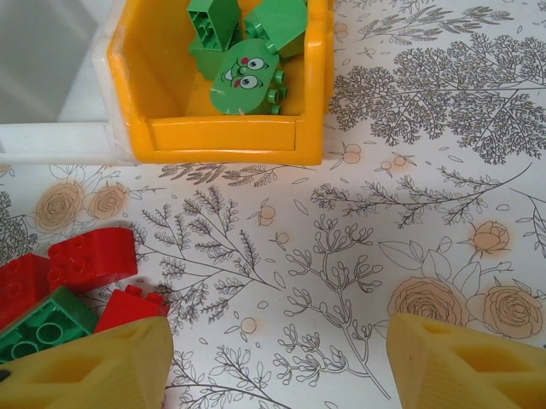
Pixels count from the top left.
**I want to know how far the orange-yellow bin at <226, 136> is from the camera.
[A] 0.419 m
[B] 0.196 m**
[B] 0.196 m

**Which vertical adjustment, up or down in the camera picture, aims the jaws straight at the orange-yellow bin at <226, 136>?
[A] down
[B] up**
[B] up

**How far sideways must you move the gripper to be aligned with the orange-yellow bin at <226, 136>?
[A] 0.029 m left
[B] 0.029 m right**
[A] 0.029 m left

